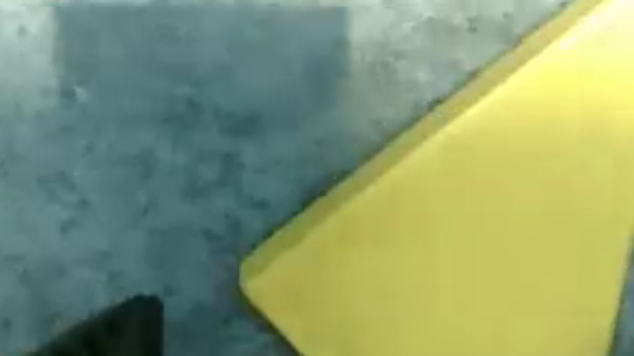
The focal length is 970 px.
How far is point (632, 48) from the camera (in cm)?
11.7
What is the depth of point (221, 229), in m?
0.13
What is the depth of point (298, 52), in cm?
12.4
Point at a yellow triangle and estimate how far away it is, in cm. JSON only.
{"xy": [449, 283], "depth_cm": 12.4}
